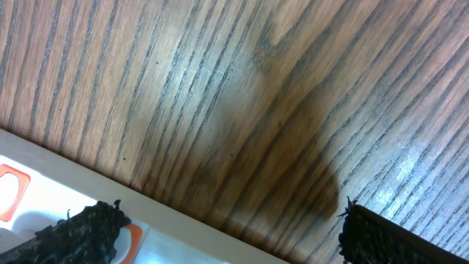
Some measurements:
- forward distance from fingertips along the approach axis to the white socket at (51,191): 0.4 inches
- the white socket at (51,191) alignment move from the gripper's centerline: 3.1 inches left / 0.2 inches up
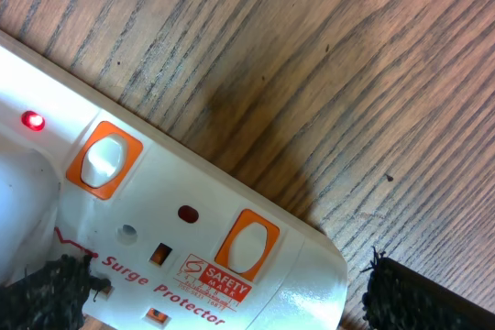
- forward distance from fingertips along the approach axis to the socket at (169,230): 0.4 inches
- the socket at (169,230) alignment move from the gripper's centerline: 0.8 inches left / 0.4 inches up
